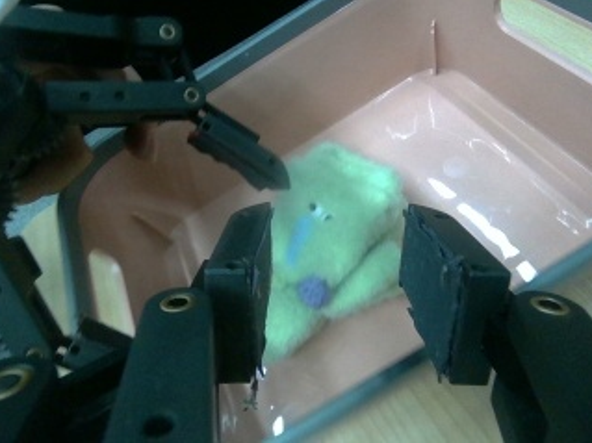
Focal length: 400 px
1. At what distance from the camera does the surface at (90, 399) appear (millimetres)? Digits only.
65
2. How far into the scene is the glove seen at (342, 210), counting from the camera (millimetres)? Digits only.
200
3. depth from camera for the surface at (433, 165)
(Unit: millimetres) Digits only.
252
